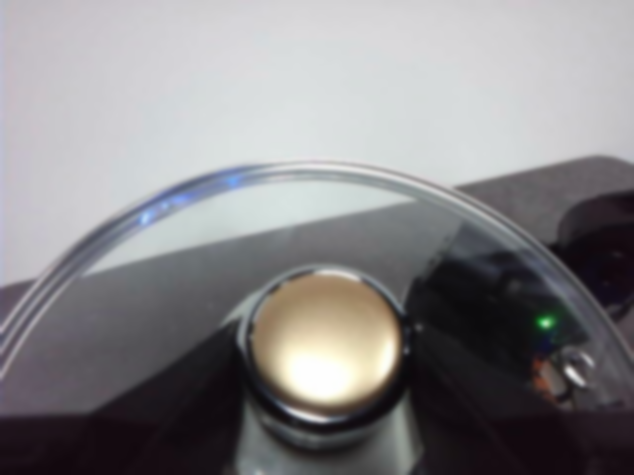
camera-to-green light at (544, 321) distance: 8.3 inches
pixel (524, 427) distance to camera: 2.6 inches
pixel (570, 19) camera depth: 36.6 inches
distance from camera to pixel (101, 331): 27.2 inches
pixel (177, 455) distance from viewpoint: 3.2 inches
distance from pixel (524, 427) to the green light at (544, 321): 6.4 inches
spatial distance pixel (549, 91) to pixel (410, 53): 14.5 inches
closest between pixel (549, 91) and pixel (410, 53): pixel (410, 53)
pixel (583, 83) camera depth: 40.2 inches
